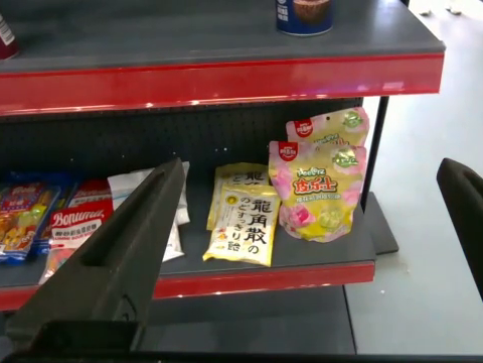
> If you swept your eyes up from the bottom edge of the picture, which of the yellow packet at (250, 202) or the can at (303, 15) would you come to first?
the yellow packet
> If the only one of the can at (303, 15) and the yellow packet at (250, 202) left unmoved is the one nearest the lens, is the yellow packet at (250, 202) left unmoved?
no
